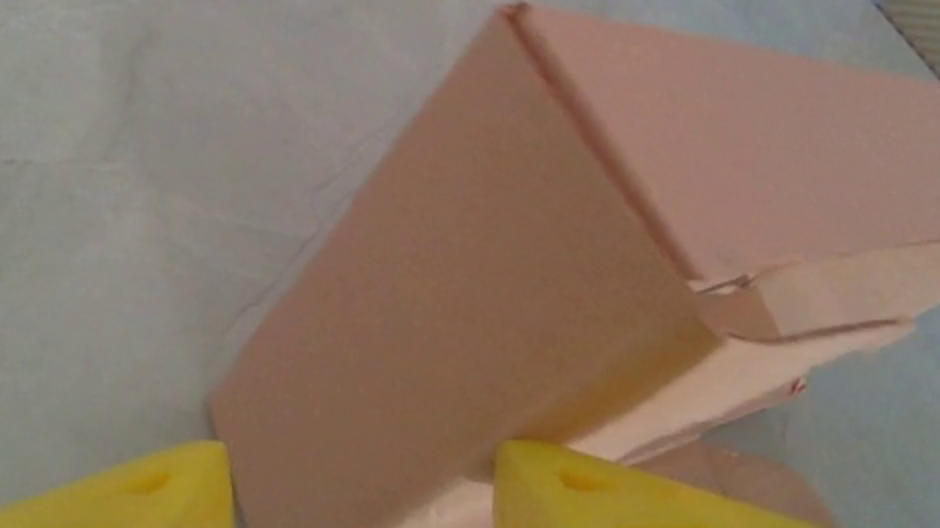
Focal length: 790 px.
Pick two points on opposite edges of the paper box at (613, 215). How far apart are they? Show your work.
True span: about 14.5 cm
Edge pixels: (212, 410), (900, 77)
Span in the image = sqrt((900 - 212)^2 + (410 - 77)^2) = 764 px
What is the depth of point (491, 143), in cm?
9.1
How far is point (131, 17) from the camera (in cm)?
19.0
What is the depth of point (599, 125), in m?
0.081
